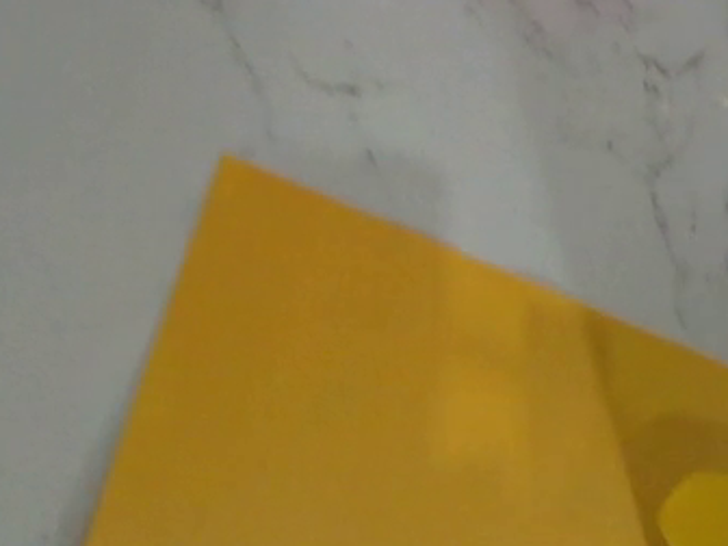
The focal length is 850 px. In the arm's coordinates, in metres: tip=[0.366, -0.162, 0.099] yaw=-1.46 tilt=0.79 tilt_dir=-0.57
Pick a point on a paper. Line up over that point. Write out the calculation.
Paper: pixel (369, 479)
Going straight down, the gripper lands at: (128, 326)
Offset right in the picture ≈ 0.057 m
Offset up in the picture ≈ -0.039 m
Picture right, in the arm's axes = (cos(yaw), sin(yaw)) = (cos(-1.46), sin(-1.46)) = (0.111, -0.994)
Picture up, in the arm's axes = (-sin(yaw), cos(yaw)) = (0.994, 0.111)
Move = offset right × picture right + offset up × picture up = 0.057 × (0.111, -0.994) + (-0.039) × (0.994, 0.111) = (-0.032, -0.061) m
Target = tip + move = (0.366, -0.162) + (-0.032, -0.061) = (0.334, -0.223) m
Length of the move = √((-0.032)² + (-0.061)²) = 0.069 m
Already lined up (within 0.02 m)? 0.069 ≥ 0.02, so no
